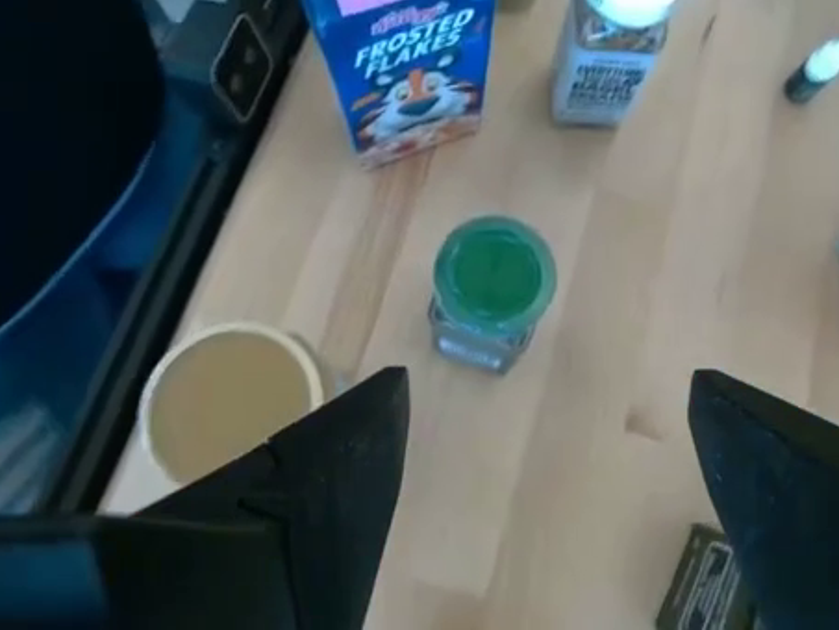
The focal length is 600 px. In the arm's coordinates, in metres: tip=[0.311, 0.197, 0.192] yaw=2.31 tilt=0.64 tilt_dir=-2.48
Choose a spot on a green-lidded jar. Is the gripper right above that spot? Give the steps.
Green-lidded jar: at (493, 280)
Spot straight below the gripper: (496, 441)
Offset right in the picture ≈ -0.007 m
Offset up in the picture ≈ 0.052 m
Picture right, in the arm's axes = (cos(yaw), sin(yaw)) = (cos(2.31), sin(2.31)) = (-0.674, 0.739)
Picture up, in the arm's axes = (-sin(yaw), cos(yaw)) = (-0.739, -0.674)
Move = offset right · picture right + offset up · picture up = -0.007 · (-0.674, 0.739) + 0.052 · (-0.739, -0.674) = (-0.034, -0.040) m
Goal = tip + move = (0.311, 0.197) + (-0.034, -0.040) = (0.277, 0.157) m
Distance to move = √((-0.034)² + (-0.040)²) = 0.052 m
Lined up (within 0.02 m)? 0.052 ≥ 0.02, so no
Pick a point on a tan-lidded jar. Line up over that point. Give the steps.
Tan-lidded jar: at (236, 404)
Spot straight below the gripper: (496, 441)
Offset right in the picture ≈ -0.091 m
Offset up in the picture ≈ 0.007 m
Picture right, in the arm's axes = (cos(yaw), sin(yaw)) = (cos(2.31), sin(2.31)) = (-0.674, 0.739)
Picture up, in the arm's axes = (-sin(yaw), cos(yaw)) = (-0.739, -0.674)
Move = offset right · picture right + offset up · picture up = -0.091 · (-0.674, 0.739) + 0.007 · (-0.739, -0.674) = (0.056, -0.072) m
Goal = tip + move = (0.311, 0.197) + (0.056, -0.072) = (0.367, 0.125) m
Distance to move = √(0.056² + (-0.072)²) = 0.091 m
Lined up already (within 0.02 m)? 0.091 ≥ 0.02, so no
